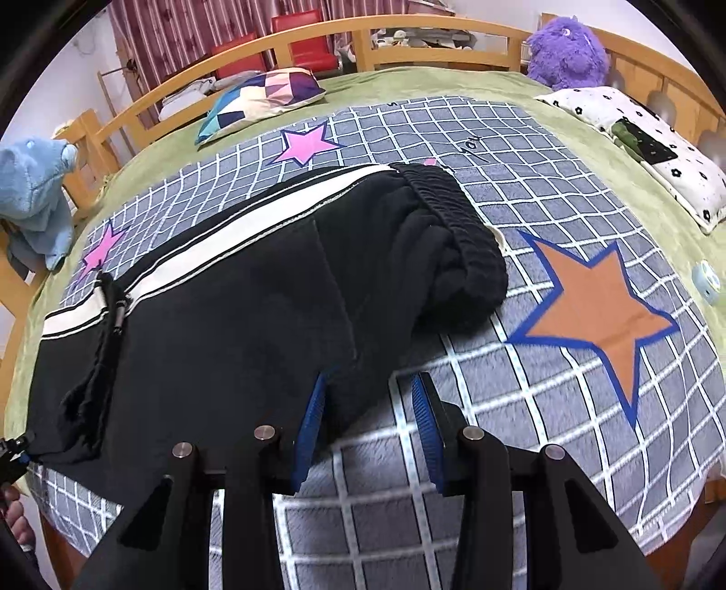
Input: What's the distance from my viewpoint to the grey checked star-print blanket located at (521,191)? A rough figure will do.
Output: That's 11 inches.
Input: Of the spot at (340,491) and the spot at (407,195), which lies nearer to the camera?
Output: It looks like the spot at (340,491) is nearer.
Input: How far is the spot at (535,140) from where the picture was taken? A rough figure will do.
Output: The depth is 13 inches.
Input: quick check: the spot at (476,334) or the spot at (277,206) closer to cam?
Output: Closer: the spot at (476,334)
